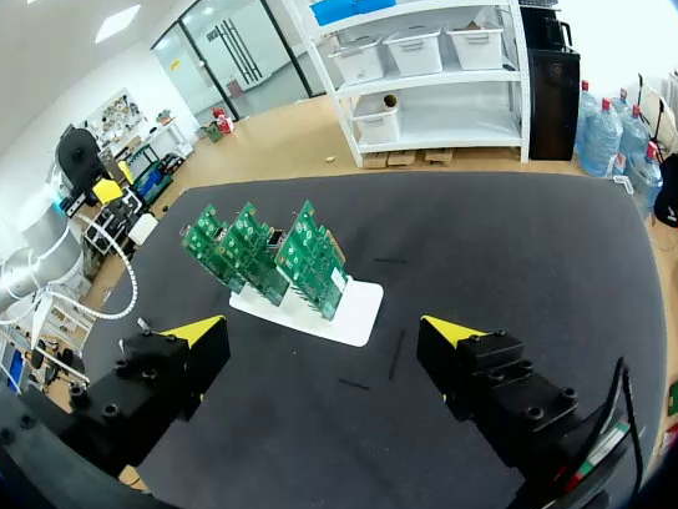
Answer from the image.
(1) Find the distance between the spot at pixel (300, 406) and the spot at pixel (358, 232). I need it in m. Tell me briefly.
Solution: Approximately 0.25 m.
(2) Depth estimate for the spot at pixel (330, 112), please. I need it in m. Tell me briefly.
Solution: 2.56 m.
(3) Please report the distance between the lens and the spot at pixel (181, 110). I need it in m. Tell me briefly.
Solution: Around 3.52 m.
(4) depth of the spot at pixel (300, 406)
I need it in m. Tell me briefly.
Solution: About 0.26 m.
